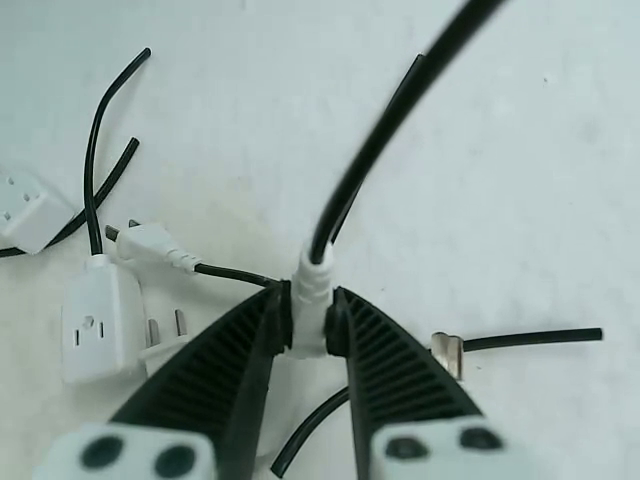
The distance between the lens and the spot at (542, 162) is 18.6cm.
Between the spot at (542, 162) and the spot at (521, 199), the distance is 1.8cm.
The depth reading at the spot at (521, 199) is 18.3cm.
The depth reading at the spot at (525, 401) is 16.1cm.
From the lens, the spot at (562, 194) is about 18.0cm away.
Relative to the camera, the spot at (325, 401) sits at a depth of 17.2cm.
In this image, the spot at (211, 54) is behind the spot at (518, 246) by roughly 6.8cm.
